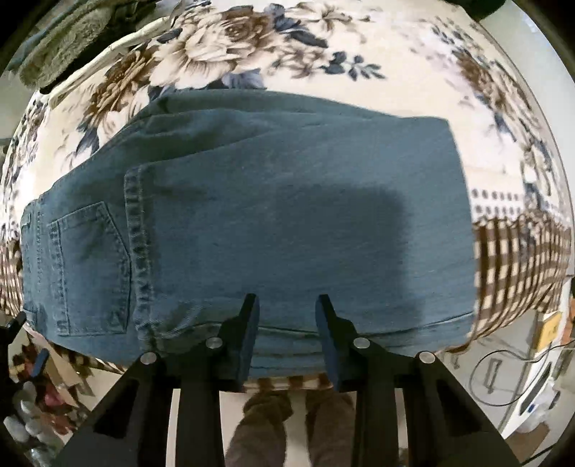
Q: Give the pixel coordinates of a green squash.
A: not visible
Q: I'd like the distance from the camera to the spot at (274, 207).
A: 19 centimeters
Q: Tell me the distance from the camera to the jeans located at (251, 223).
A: 19 centimeters
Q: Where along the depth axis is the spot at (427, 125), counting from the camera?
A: 18 centimeters
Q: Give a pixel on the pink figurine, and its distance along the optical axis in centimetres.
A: pink figurine not found
